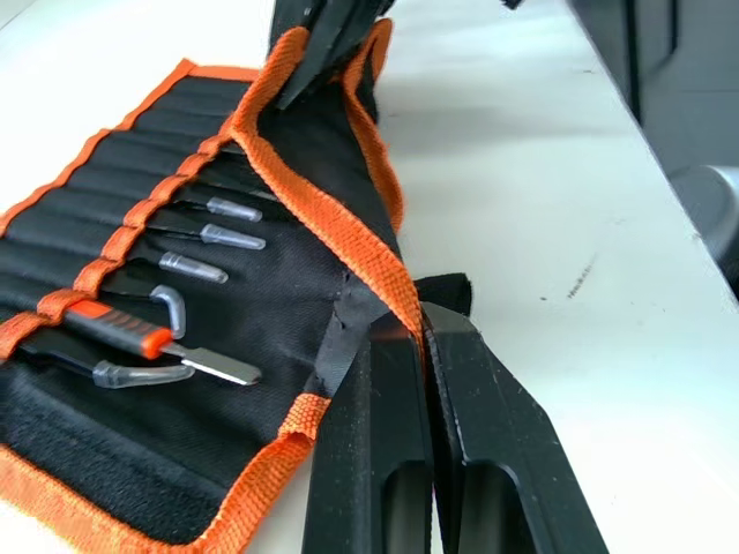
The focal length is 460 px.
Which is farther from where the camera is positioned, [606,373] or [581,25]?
[581,25]

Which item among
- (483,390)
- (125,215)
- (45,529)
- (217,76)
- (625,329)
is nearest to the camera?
(483,390)

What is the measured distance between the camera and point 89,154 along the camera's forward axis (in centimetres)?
19.9

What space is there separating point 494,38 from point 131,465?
0.865 feet

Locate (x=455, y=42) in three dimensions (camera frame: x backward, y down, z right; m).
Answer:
(-0.253, -0.131, 0.048)

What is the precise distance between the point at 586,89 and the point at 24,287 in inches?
9.82

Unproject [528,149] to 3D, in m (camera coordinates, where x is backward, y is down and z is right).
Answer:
(-0.190, -0.053, 0.066)

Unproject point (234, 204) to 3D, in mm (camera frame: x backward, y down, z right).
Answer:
(-172, -27, -51)

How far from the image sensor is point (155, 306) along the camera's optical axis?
0.485 ft

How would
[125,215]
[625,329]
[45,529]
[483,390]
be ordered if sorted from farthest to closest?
[125,215] > [625,329] > [45,529] > [483,390]

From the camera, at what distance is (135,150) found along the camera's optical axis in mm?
199

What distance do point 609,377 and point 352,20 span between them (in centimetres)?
13.5

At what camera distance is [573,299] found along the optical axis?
142 mm

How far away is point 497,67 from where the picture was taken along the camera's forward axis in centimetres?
23.5

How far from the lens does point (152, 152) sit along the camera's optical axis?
0.198m

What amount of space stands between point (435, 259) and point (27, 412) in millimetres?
131

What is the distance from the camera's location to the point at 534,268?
0.495 feet

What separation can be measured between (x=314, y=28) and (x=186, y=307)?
0.100 meters

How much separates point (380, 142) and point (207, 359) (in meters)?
0.091

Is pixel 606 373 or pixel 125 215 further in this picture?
pixel 125 215

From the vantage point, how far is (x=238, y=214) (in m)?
0.170

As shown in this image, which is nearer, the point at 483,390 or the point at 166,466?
the point at 483,390

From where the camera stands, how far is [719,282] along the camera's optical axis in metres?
0.141
